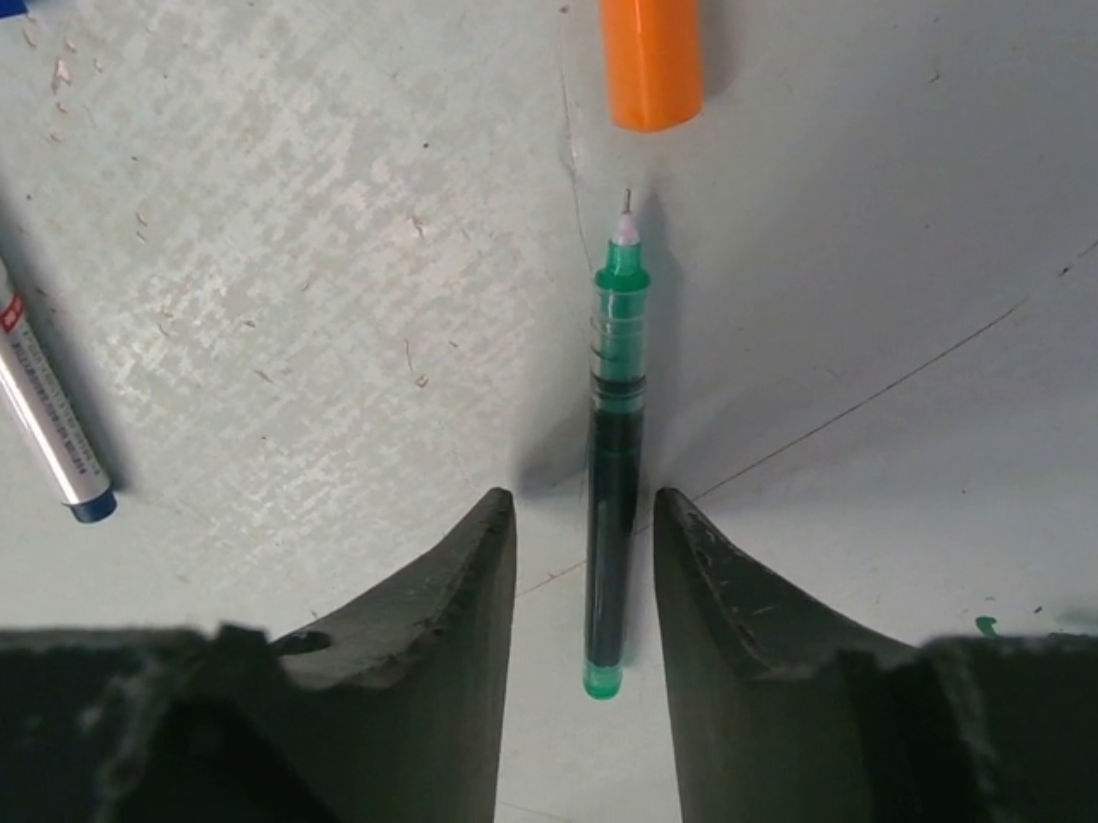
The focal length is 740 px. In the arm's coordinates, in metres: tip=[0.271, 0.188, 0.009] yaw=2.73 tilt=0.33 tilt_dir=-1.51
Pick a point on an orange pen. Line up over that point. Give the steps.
Orange pen: pixel (647, 81)
Spot straight below the gripper: (582, 501)
Error right in the image ≈ 0.012 m
Error up in the image ≈ 0.080 m
Image right, in the arm's axes = (cos(yaw), sin(yaw)) = (cos(2.73), sin(2.73)) = (-0.916, 0.400)
Image up, in the arm's axes = (-sin(yaw), cos(yaw)) = (-0.400, -0.916)
Move = error right * image right + error up * image up = 0.012 * (-0.916, 0.400) + 0.080 * (-0.400, -0.916) = (-0.043, -0.068) m
New position = tip + move = (0.271, 0.188) + (-0.043, -0.068) = (0.228, 0.120) m
Length of the move = sqrt((-0.043)^2 + (-0.068)^2) = 0.080 m
Lined up already (within 0.02 m)? 0.080 >= 0.02, so no
